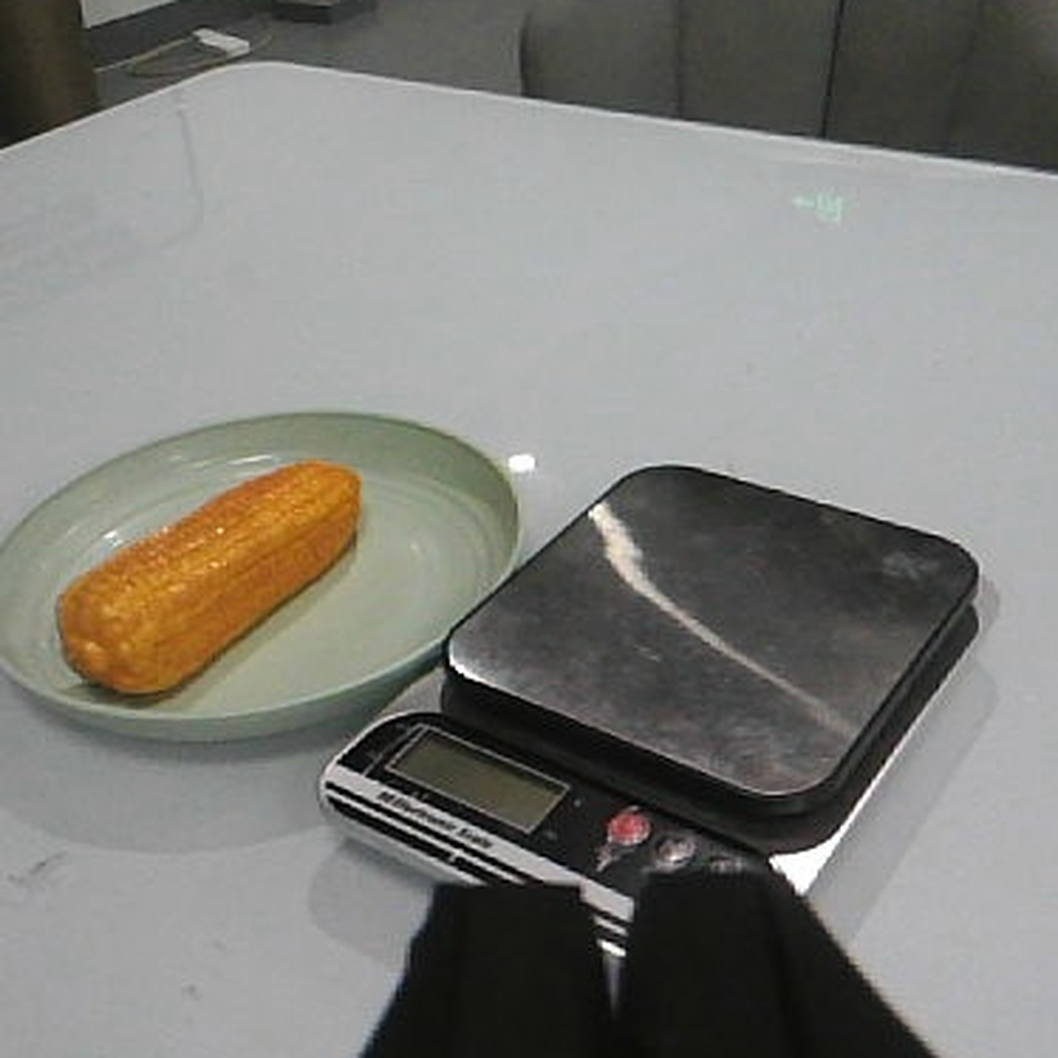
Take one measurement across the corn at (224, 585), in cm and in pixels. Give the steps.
Real size ≈ 4.6 cm
Opposite edges: (181, 518), (251, 627)
Size in pixels = √((251 − 181)² + (627 − 518)²) = 130 px
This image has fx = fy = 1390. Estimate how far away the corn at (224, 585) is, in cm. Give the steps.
Distance = focal length × real size ÷ size in pixels = 1390 × 4.6 ÷ 130 = 49.2 cm
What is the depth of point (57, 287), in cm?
79.2
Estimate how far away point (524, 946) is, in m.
0.10
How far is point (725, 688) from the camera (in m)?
0.42
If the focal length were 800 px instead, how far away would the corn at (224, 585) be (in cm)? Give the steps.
Distance = focal length × real size ÷ size in pixels = 800 × 4.6 ÷ 130 = 28.3 cm
